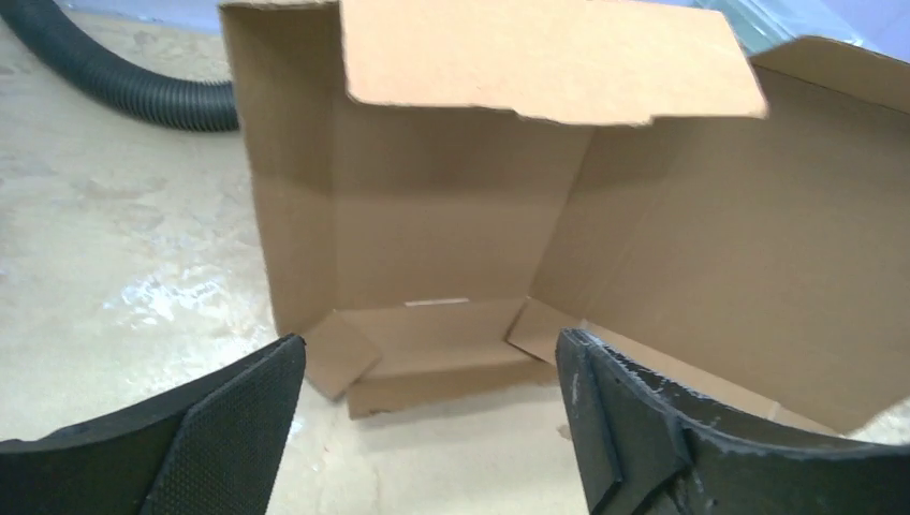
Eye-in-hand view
[request] Left or right: in which direction does the black corrugated hose at pixel x=175, y=102 need to move to be horizontally centred, with the camera kept still?
[reply] right
[request] Which horizontal direction, as seen in the wrist camera image, should the box at pixel x=532, y=177 be moved so it's aligned with the gripper?
[reply] left
